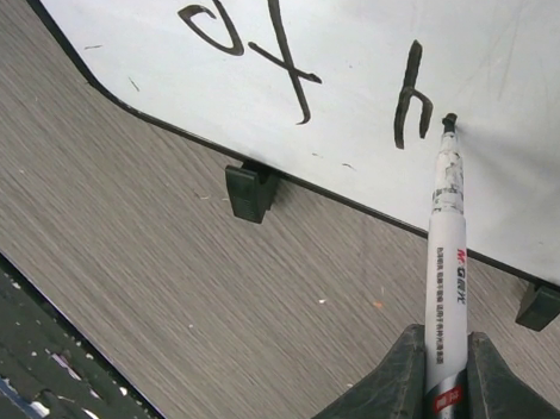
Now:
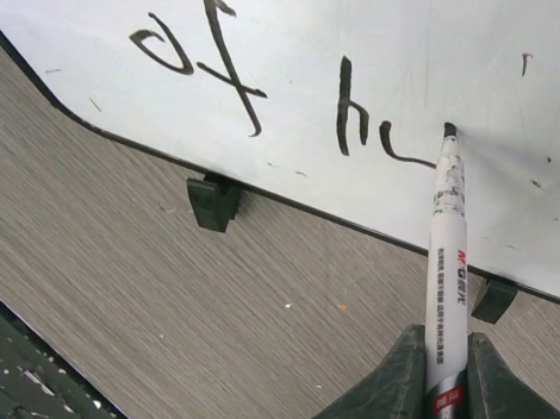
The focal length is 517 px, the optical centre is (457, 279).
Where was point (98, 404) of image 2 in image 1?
[124, 391]
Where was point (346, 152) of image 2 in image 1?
[401, 146]
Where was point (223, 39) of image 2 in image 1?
[281, 18]
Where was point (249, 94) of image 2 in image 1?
[302, 79]
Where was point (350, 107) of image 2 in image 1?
[414, 97]
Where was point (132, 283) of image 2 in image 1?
[162, 271]
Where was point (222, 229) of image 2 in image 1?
[258, 219]
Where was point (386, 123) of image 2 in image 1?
[451, 115]
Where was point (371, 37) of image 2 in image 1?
[450, 20]
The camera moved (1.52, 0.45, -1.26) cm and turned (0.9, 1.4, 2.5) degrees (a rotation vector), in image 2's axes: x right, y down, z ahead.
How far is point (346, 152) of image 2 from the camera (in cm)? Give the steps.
Match in image 1: (401, 146)
Lens distortion: small
Without the rotation = (401, 146) rotated by (-0.9, -1.4, -2.5) degrees = (383, 157)
Parallax in x = 383 - 346 = 37 px
Pixels from centre = 383 - 457 = -74 px
Depth = (focal length * move right - pixels from centre * move ahead) / parallax = (517 * 1.52 - (-74) * (-1.26)) / 37 = (785.84 - 93.24) / 37 = 692.6 / 37 = 18.7 cm
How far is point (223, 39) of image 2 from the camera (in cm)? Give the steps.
Match in image 1: (281, 18)
Lens distortion: small
Without the rotation = (281, 18) rotated by (-0.9, -1.4, -2.5) degrees = (257, 34)
Parallax in x = 257 - 223 = 34 px
Pixels from centre = 257 - 457 = -200 px
Depth = (focal length * move right - pixels from centre * move ahead) / parallax = (517 * 1.52 - (-200) * (-1.26)) / 34 = (785.84 - 252) / 34 = 533.84 / 34 = 15.7 cm
